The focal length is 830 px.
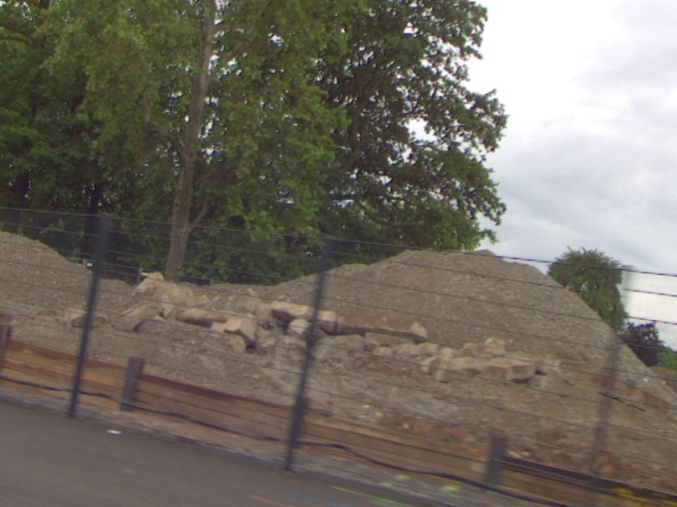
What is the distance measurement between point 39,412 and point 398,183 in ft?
132

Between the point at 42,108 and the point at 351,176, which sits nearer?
the point at 42,108

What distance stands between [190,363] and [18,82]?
101 feet

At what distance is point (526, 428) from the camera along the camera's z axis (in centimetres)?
1785

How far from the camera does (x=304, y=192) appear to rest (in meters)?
33.8

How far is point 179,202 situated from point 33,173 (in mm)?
12997

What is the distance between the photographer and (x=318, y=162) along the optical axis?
115 ft

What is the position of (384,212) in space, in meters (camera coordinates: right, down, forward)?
(2.80, -2.46, 53.18)

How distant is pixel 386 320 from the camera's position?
2343 centimetres

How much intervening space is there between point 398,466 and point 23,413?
4.58 meters

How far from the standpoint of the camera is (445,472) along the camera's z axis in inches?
393

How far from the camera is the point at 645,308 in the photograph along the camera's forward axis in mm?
6546

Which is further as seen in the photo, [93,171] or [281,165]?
[93,171]

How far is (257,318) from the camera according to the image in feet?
77.0

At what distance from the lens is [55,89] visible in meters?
40.9

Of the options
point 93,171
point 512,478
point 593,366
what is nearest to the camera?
point 512,478

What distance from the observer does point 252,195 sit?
33914 mm

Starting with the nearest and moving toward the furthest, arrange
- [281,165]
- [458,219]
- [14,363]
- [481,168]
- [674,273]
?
[674,273] → [14,363] → [281,165] → [458,219] → [481,168]

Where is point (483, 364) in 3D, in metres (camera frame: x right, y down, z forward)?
(3.59, 2.68, 21.21)

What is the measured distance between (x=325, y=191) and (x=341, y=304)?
16.2m

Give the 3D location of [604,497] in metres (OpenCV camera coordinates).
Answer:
(2.89, 2.58, 9.35)

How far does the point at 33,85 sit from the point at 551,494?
39.4 m

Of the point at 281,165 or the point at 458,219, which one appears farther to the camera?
the point at 458,219
